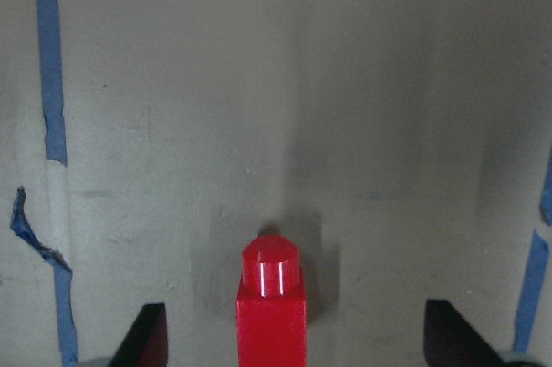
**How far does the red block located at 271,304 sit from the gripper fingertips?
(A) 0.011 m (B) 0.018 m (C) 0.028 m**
(C) 0.028 m

